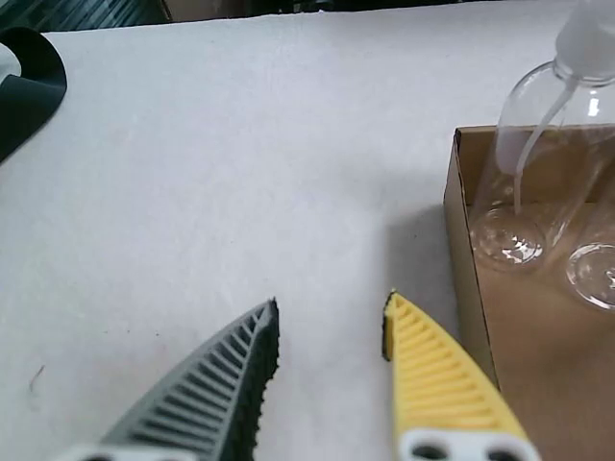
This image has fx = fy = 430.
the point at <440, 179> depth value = 28.0 cm
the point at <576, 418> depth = 18.0 cm
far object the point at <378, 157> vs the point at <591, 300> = The point at <378, 157>
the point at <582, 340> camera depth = 19.9 cm
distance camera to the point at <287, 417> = 19.6 cm
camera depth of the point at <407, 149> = 30.0 cm
